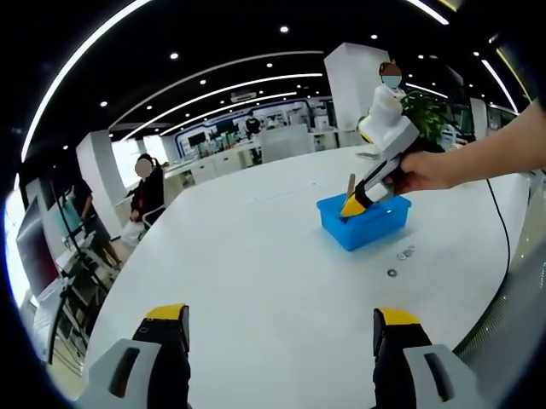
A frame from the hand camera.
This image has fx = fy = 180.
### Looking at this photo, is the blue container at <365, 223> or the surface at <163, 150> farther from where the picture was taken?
surface at <163, 150>

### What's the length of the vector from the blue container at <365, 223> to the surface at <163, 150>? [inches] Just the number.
255.7

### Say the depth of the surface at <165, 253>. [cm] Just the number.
41.7

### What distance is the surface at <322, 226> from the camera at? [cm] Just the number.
37.7

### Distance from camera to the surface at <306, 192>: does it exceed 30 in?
no

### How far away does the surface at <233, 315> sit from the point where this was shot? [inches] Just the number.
9.2

